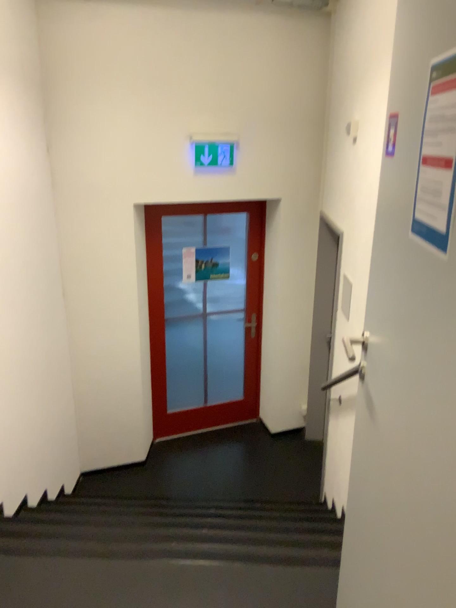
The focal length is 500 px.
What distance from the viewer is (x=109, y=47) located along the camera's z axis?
10.3 ft

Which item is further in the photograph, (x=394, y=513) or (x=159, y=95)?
(x=159, y=95)

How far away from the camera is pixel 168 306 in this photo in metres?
4.21

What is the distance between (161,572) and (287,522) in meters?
0.83

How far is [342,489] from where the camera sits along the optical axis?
9.53 ft

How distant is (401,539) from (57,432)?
2.91 m

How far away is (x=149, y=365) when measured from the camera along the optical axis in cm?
418

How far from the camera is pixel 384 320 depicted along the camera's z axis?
1074mm

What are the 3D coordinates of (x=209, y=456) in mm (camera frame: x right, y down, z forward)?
(-152, 1338, 4211)

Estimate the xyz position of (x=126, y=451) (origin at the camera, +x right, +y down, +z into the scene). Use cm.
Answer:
(-82, 124, 403)

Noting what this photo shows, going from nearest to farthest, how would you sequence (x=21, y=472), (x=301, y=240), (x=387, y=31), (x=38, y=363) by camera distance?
1. (x=387, y=31)
2. (x=21, y=472)
3. (x=38, y=363)
4. (x=301, y=240)

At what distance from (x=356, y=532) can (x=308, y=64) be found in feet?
10.8

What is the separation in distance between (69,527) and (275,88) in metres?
3.08

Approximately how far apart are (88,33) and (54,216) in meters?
1.15

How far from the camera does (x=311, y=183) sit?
12.8ft

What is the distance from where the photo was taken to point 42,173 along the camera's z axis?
3.09 m

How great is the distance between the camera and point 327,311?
10.6 ft

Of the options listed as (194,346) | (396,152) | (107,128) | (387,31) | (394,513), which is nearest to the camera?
(394,513)

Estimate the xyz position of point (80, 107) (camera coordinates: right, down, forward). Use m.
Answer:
(-0.93, -1.22, 3.19)

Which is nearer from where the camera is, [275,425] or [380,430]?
[380,430]

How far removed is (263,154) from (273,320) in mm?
1413

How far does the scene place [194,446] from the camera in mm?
4344

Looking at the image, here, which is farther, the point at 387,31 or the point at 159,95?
the point at 159,95
